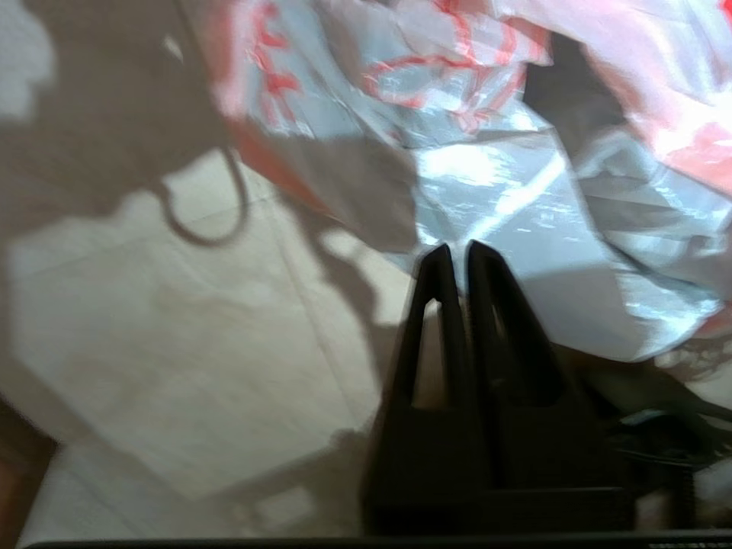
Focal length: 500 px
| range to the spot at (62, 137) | 16 inches |
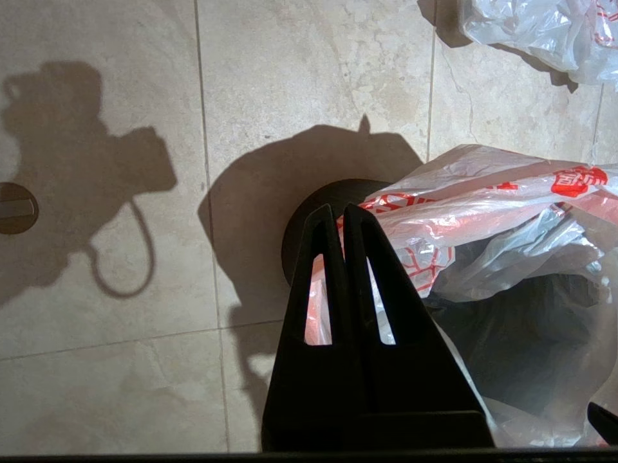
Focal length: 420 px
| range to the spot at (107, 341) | 21 inches |
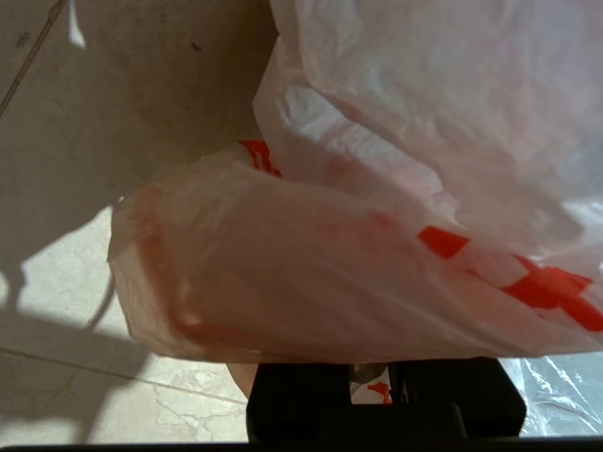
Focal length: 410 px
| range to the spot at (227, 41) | 12 inches |
